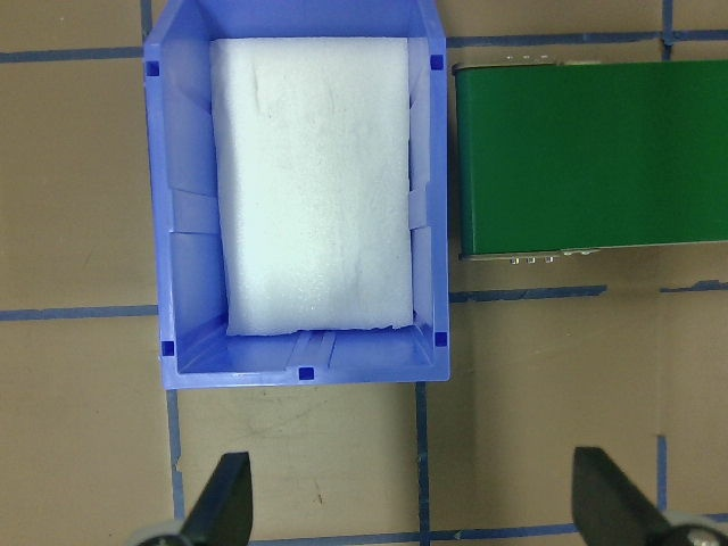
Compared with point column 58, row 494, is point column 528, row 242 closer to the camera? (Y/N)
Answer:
Y.
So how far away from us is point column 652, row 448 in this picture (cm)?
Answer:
52.8 centimetres.
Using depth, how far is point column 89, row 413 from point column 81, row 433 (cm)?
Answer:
2.2 centimetres.
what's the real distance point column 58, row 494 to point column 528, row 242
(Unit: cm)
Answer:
50.4 centimetres.
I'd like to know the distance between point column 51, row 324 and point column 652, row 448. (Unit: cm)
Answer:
60.1 centimetres.
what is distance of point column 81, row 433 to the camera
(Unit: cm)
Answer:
51.1 centimetres.
